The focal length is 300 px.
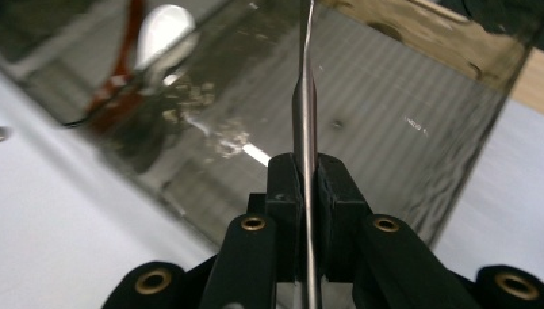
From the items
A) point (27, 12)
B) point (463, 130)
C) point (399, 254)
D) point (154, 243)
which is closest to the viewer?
point (399, 254)

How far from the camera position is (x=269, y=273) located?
0.179 feet

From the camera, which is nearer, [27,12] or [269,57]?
[269,57]

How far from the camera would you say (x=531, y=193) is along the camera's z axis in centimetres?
20.8

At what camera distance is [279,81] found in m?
0.251

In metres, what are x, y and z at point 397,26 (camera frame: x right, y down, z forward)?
(0.114, -0.117, 0.267)

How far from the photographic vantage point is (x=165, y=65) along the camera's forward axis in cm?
17.4

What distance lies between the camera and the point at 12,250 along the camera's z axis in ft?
0.648

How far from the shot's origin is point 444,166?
0.693 feet

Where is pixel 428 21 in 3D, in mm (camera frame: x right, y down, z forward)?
(137, -117, 255)

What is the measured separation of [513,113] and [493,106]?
0.090 ft

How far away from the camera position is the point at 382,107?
240 millimetres

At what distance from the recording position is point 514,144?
22.3cm

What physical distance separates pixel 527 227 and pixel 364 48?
0.605 feet

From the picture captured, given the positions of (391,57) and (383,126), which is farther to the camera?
(391,57)

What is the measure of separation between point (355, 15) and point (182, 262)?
0.864 ft

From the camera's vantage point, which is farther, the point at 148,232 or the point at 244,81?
the point at 244,81

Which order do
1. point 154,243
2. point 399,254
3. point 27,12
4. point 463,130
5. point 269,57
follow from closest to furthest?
point 399,254
point 154,243
point 463,130
point 269,57
point 27,12

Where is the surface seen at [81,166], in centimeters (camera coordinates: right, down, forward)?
(-14.4, 0.9, 22.1)

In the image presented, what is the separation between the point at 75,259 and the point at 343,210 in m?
0.201

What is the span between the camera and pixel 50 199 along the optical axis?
0.693ft

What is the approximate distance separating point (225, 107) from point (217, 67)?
0.120 ft

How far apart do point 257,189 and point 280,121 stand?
5.9 centimetres
